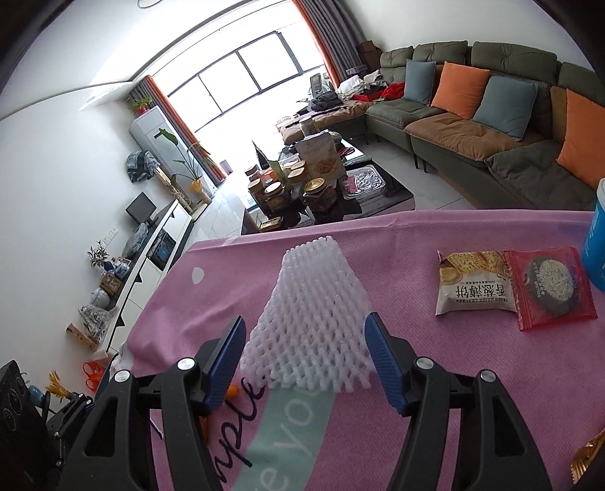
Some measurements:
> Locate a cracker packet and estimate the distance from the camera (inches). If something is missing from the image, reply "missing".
x=473, y=281, 4.4 inches
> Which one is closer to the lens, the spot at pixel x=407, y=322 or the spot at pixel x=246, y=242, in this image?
spot at pixel x=407, y=322
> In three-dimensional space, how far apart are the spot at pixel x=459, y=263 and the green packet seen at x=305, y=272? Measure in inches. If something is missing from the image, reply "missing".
missing
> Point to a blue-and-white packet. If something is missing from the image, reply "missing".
missing
